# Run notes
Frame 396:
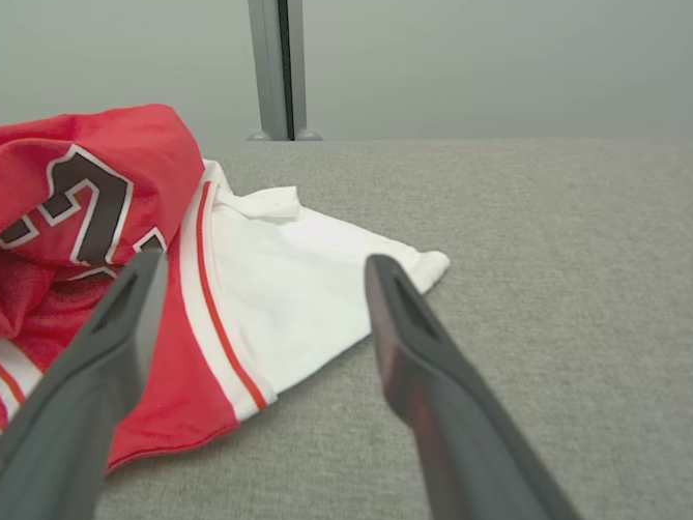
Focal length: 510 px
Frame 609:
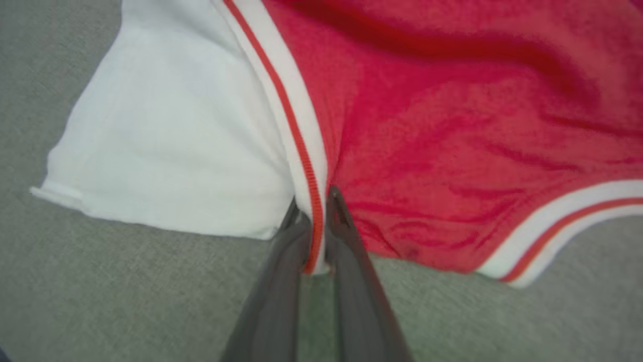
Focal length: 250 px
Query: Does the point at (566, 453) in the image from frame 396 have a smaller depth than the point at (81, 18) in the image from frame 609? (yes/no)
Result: no
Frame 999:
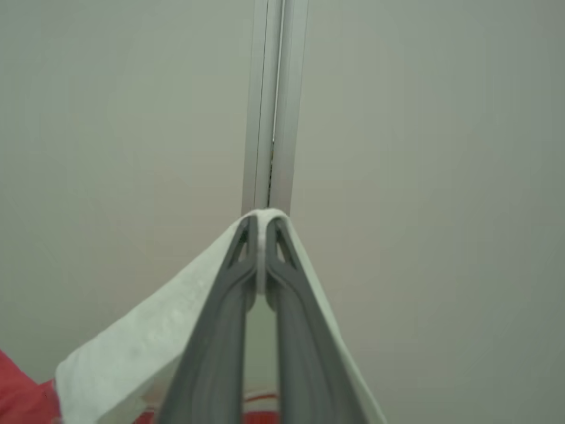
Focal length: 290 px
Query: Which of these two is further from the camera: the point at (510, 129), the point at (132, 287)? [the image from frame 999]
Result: point at (132, 287)
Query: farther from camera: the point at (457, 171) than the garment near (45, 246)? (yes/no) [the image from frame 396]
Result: yes
